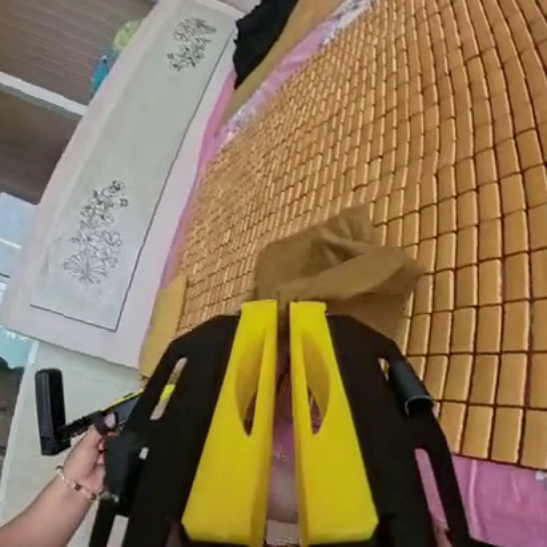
closest to lens, the surface at column 169, row 212 or the surface at column 450, row 8: the surface at column 450, row 8
the surface at column 59, row 226 depth: 1.3m
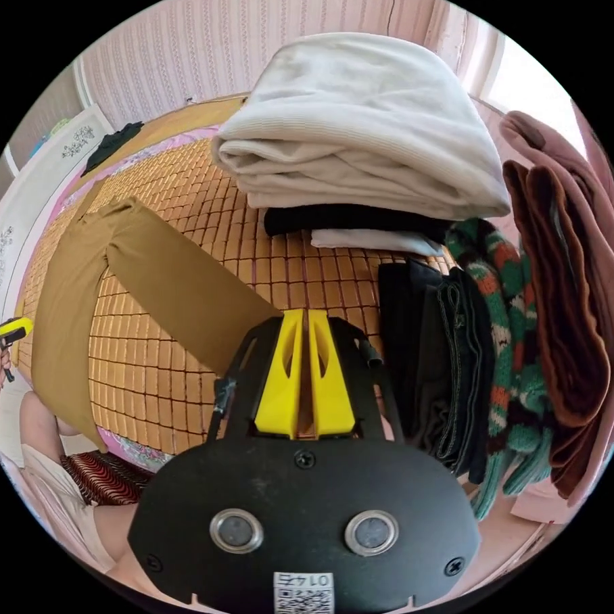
closest to lens, the surface at column 174, row 186 or the surface at column 412, row 374: the surface at column 412, row 374
the surface at column 245, row 245 depth: 0.3m
